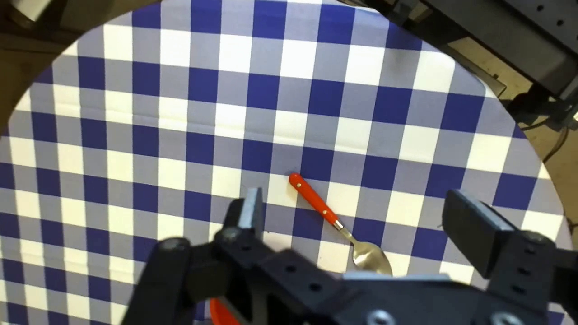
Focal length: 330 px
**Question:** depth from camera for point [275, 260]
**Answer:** 9.3 cm

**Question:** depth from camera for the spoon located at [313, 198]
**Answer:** 43.9 cm

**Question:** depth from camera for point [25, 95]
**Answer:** 48.2 cm

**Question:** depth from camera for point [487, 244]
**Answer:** 12.8 cm

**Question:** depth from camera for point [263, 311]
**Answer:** 9.6 cm

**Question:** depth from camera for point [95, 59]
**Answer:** 45.2 cm

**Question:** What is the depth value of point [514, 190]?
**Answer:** 40.9 cm

